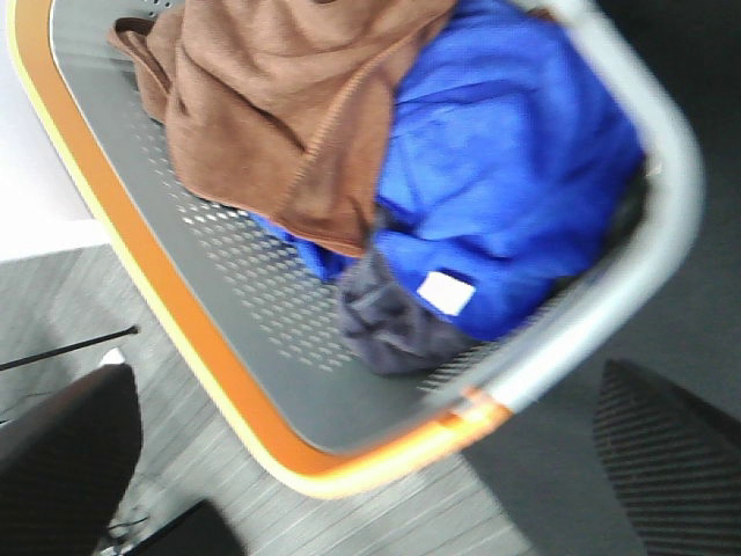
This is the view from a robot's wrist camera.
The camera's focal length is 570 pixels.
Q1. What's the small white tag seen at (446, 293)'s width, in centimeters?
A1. Just about 3.0 cm.

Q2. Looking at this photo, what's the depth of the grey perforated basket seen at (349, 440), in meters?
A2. 0.314 m, roughly.

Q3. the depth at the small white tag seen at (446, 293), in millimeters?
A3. Roughly 360 mm from the viewpoint.

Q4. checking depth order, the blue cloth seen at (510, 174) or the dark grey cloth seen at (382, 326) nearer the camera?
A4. Going with the blue cloth.

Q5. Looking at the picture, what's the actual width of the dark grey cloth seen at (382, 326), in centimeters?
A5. Maybe 5.6 cm.

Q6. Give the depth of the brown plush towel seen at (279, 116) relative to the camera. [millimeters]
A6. About 391 mm.

